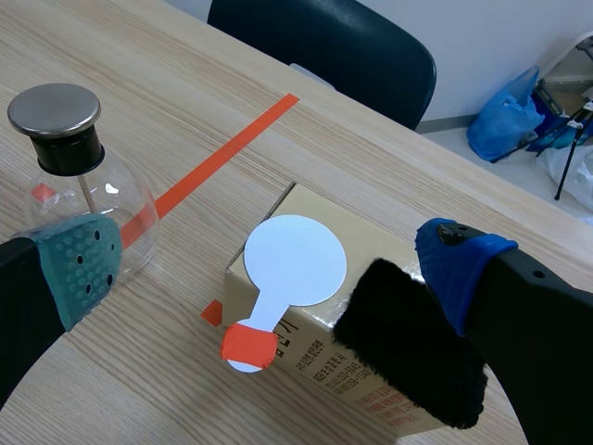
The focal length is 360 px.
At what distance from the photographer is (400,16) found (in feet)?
3.935

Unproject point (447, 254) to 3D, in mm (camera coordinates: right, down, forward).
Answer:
(41, 10, 101)

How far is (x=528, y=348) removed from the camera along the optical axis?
74 millimetres

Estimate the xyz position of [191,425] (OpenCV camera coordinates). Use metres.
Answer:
(-0.085, 0.157, 0.274)

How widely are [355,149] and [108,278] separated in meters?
0.431

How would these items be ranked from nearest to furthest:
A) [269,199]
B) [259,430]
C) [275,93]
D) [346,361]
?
1. [346,361]
2. [259,430]
3. [269,199]
4. [275,93]

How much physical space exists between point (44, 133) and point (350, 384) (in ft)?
0.851

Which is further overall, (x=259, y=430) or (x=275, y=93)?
(x=275, y=93)

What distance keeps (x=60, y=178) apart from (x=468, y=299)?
260 millimetres

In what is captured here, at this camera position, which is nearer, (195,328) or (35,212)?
(35,212)

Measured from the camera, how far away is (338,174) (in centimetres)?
46.3

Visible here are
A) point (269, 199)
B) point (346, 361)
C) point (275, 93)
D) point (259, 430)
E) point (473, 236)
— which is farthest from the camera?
point (275, 93)

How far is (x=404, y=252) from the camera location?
10.59 inches

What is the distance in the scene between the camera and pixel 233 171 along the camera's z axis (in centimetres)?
43.2

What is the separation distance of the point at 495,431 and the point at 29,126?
0.420 meters

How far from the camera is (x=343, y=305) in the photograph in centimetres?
24.1

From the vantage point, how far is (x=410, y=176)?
0.486 metres

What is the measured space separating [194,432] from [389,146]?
41.7cm

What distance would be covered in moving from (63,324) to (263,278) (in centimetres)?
15.8

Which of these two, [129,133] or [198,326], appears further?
[129,133]

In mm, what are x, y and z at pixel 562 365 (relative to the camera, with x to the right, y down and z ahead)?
(48, 27, 66)

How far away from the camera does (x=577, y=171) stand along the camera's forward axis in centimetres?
157.4

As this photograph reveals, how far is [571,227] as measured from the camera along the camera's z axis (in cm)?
48.9
